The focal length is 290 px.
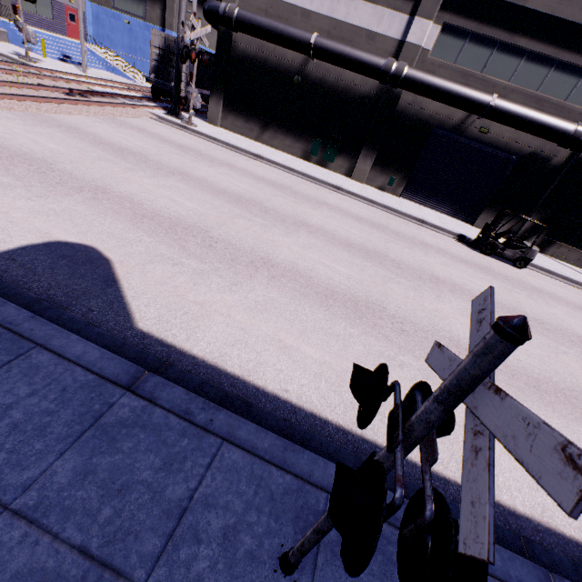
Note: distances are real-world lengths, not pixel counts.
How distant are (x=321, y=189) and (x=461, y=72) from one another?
32.5 feet

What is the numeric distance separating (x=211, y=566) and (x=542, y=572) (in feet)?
11.4

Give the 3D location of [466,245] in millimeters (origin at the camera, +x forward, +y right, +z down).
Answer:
(15008, 9075, -2368)

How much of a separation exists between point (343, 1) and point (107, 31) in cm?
2861

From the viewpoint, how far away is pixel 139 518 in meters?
2.48

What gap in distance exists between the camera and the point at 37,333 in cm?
357

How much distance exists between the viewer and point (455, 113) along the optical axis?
54.6 ft

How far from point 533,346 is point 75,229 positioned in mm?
11651

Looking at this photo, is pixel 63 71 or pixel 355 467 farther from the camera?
pixel 63 71

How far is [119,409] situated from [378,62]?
1940 cm

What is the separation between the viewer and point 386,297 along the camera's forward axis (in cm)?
775

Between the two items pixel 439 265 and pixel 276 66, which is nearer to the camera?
pixel 439 265

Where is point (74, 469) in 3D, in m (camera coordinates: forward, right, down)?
(2.62, -1.95, 1.61)

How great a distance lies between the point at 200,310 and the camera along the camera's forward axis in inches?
205

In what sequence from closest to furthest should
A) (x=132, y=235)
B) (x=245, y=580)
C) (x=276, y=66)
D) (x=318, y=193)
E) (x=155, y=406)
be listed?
1. (x=245, y=580)
2. (x=155, y=406)
3. (x=132, y=235)
4. (x=318, y=193)
5. (x=276, y=66)

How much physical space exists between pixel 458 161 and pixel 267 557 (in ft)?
69.6

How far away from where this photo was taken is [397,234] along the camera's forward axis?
1313 centimetres

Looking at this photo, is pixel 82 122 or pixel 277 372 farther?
pixel 82 122

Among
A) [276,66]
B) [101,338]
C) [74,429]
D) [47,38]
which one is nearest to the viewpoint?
[74,429]

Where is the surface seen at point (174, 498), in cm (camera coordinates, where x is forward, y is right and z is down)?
(267, -107, 191)

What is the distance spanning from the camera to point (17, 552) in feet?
7.00

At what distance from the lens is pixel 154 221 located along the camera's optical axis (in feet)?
24.1

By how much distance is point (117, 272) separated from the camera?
17.6 feet
